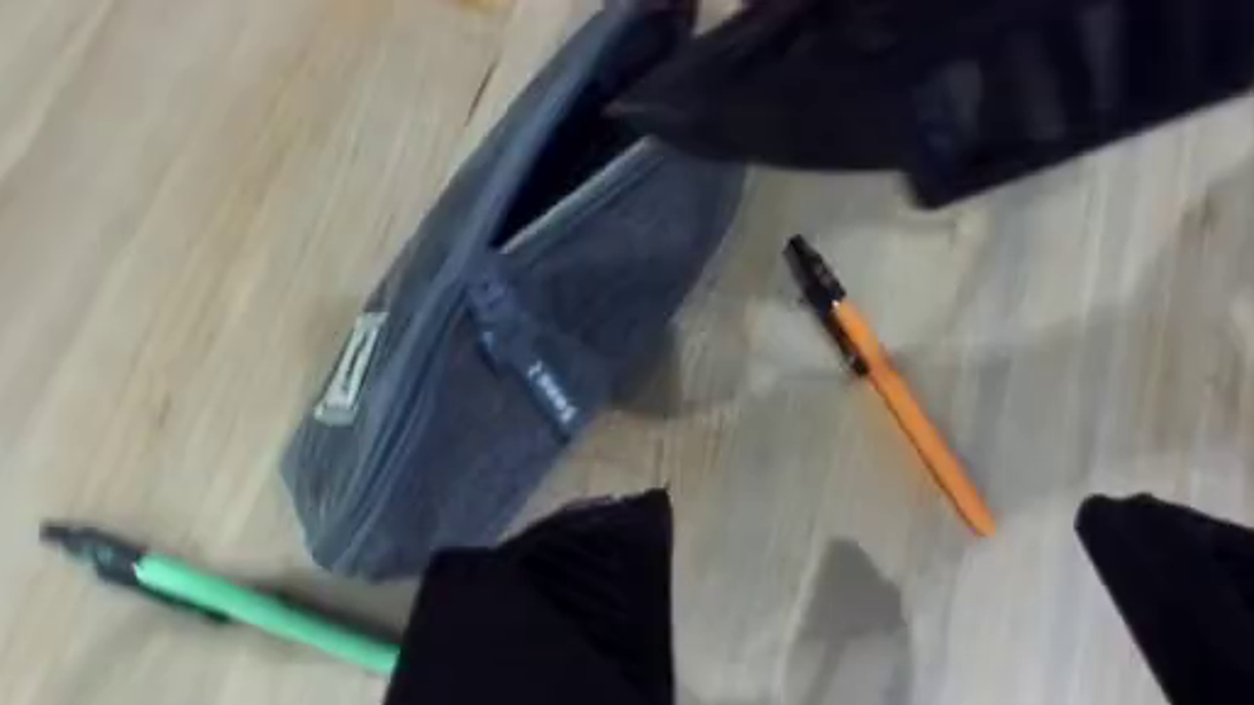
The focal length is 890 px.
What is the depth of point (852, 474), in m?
0.360
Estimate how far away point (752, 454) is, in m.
0.353
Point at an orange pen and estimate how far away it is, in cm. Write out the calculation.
Location: (864, 354)
Edge pixels: (790, 243), (985, 535)
Size in pixels = √((985 - 790)² + (535 - 243)²) = 351 px
Physical size ≈ 14.5 cm
Distance = focal length · physical size / size in pixels = 890 · 14.5 / 351 = 36.8 cm
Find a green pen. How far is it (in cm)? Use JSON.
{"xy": [198, 594], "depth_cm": 29.0}
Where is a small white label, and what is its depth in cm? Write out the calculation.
Location: (337, 403)
Edge pixels: (330, 423), (381, 312)
Size in pixels = √((381 - 330)² + (423 - 312)²) = 122 px
Physical size ≈ 3.7 cm
Distance = focal length · physical size / size in pixels = 890 · 3.7 / 122 = 27.0 cm
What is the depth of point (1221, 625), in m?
0.151
